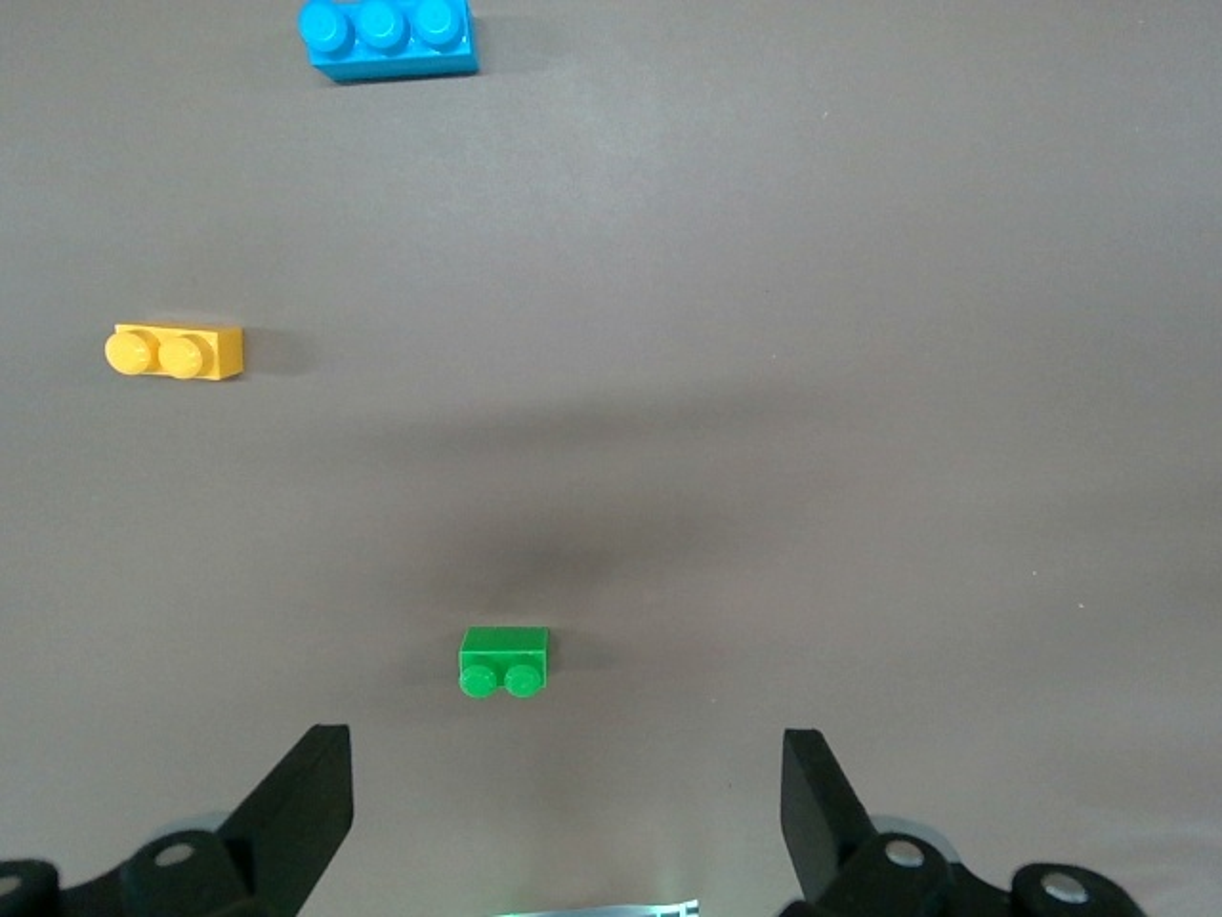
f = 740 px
<question>In which direction, rightward or leftward from the camera, would a sideways sweep of the orange-yellow two-stud plastic brick at <184, 352> bring it into contact with the small green two-stud brick at <499, 658>?</question>
<answer>Rightward.</answer>
<question>Reading the picture as a north-up map, is the orange-yellow two-stud plastic brick at <184, 352> further south than the small green two-stud brick at <499, 658>?</question>
<answer>No.</answer>
<question>To give the small green two-stud brick at <499, 658> more sideways clearance from the orange-yellow two-stud plastic brick at <184, 352>, which way should the small green two-stud brick at <499, 658> be slid in the image, right or left?</question>
<answer>Right.</answer>
<question>In a y-up frame laid over the photo, is the y component of the offset vector from the small green two-stud brick at <499, 658> toward the orange-yellow two-stud plastic brick at <184, 352> positive or negative?</question>
<answer>Positive.</answer>
